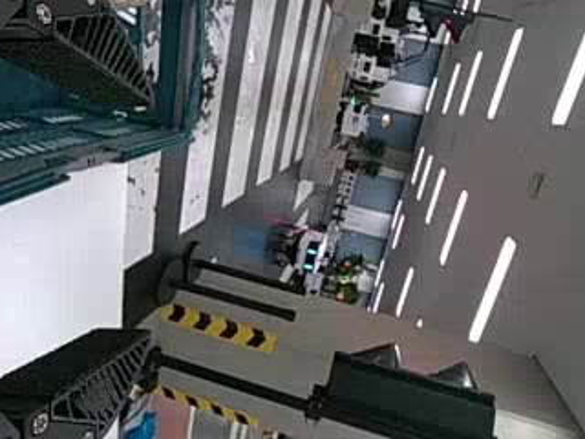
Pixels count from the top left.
camera-to-spot at pixel (319,125) distance = 6.80 m
camera-to-spot at pixel (19,79) distance = 0.40 m
camera-to-spot at pixel (446,355) distance = 2.78 m
